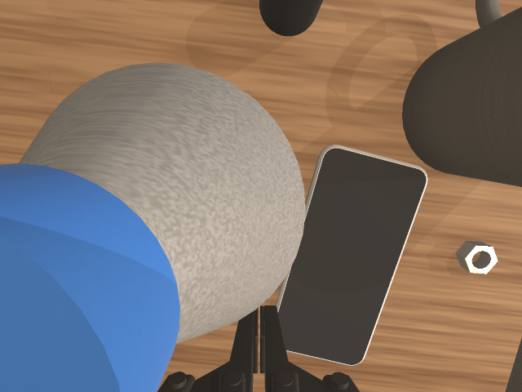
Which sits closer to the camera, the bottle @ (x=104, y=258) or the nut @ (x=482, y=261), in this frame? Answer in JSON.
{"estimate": "bottle"}
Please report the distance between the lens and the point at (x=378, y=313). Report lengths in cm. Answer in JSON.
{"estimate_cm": 21}
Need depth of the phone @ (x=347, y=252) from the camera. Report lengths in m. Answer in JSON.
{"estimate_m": 0.20}
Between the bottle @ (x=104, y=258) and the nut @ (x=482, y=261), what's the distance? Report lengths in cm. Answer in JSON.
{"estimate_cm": 25}
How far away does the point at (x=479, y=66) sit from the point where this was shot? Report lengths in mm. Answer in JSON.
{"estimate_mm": 127}
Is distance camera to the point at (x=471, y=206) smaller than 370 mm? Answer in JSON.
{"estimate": true}
